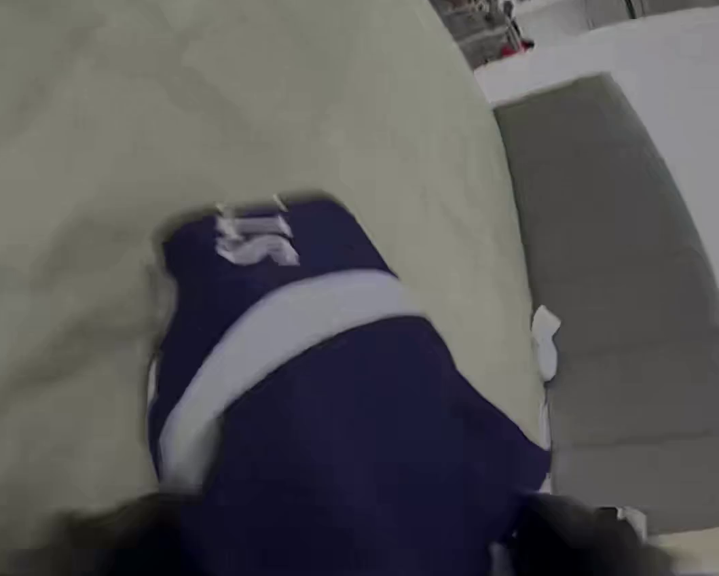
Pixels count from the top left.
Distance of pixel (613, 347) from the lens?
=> 57.4 cm.
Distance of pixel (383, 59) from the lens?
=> 34.7 cm.
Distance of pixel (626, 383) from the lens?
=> 53.3 cm.
